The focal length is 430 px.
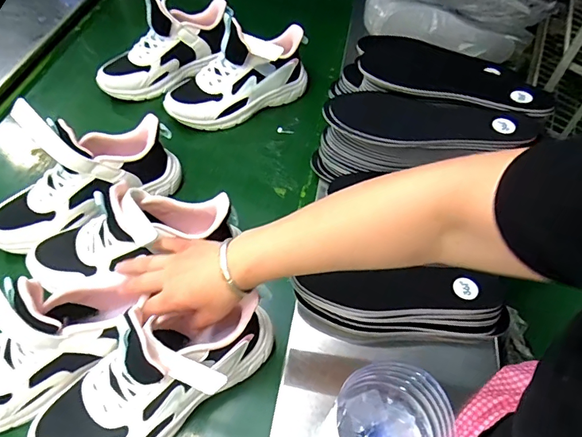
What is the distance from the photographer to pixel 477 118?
55.8cm

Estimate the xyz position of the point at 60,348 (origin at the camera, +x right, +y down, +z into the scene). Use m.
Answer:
(-0.217, 0.122, 0.406)

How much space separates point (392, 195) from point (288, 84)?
51.7cm

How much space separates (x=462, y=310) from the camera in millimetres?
475

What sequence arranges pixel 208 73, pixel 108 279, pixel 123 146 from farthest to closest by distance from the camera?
1. pixel 208 73
2. pixel 123 146
3. pixel 108 279

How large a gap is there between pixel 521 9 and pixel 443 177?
0.703 metres

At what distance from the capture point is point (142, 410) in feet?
1.335

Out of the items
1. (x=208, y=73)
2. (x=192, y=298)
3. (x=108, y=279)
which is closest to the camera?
(x=192, y=298)

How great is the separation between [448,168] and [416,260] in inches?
2.98

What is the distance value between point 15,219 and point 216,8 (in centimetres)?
49.2

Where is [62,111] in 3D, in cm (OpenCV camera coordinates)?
(-40.4, -18.9, 77.0)

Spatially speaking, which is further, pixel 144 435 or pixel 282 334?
pixel 282 334

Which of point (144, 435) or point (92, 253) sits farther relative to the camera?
point (92, 253)

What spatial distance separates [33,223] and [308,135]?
1.418ft

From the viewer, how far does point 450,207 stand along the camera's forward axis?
0.279m

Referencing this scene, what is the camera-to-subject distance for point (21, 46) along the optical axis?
81.3 centimetres

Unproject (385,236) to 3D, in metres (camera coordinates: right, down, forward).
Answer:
(0.069, 0.013, 0.317)

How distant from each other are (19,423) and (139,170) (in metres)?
0.325

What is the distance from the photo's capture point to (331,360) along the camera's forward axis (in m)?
0.620

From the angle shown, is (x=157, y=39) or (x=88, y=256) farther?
(x=157, y=39)

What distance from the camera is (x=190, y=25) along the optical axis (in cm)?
74.6

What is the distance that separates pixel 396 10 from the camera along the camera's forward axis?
2.768 ft

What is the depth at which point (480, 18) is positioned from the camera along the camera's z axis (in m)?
0.804
